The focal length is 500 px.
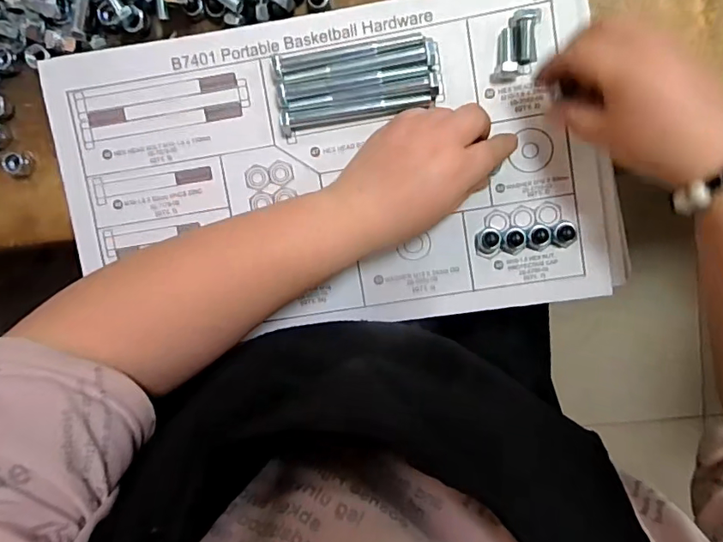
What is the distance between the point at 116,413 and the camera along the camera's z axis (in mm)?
235

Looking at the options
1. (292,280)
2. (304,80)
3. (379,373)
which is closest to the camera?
(379,373)

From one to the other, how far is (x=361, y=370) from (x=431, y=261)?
0.451 ft

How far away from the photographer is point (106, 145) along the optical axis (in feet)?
1.210

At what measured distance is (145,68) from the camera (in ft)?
1.187

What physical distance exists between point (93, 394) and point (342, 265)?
0.146 metres

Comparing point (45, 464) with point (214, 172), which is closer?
point (45, 464)

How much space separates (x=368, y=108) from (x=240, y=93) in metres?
0.094

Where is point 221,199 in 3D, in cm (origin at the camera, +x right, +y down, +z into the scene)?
(-10.3, -5.3, 37.0)

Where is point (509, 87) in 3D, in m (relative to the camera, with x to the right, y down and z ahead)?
(0.103, -0.127, 0.348)

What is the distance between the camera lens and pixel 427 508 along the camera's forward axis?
0.680 feet

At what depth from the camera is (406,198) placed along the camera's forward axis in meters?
0.297

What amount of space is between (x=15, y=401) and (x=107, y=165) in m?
0.210

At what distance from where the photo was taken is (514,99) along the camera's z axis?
0.349 metres

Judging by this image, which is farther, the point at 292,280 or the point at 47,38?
the point at 47,38

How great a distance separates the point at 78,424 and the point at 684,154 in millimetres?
312

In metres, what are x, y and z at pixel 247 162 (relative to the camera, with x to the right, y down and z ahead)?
(-0.083, -0.079, 0.366)

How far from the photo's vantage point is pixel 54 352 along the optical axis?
0.806ft

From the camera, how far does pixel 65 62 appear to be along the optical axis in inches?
14.31

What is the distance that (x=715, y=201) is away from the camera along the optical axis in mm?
251

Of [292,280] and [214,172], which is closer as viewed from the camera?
[292,280]

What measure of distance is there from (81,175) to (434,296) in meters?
0.273

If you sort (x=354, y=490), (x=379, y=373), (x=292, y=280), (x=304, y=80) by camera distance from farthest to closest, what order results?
(x=304, y=80) > (x=292, y=280) > (x=379, y=373) > (x=354, y=490)
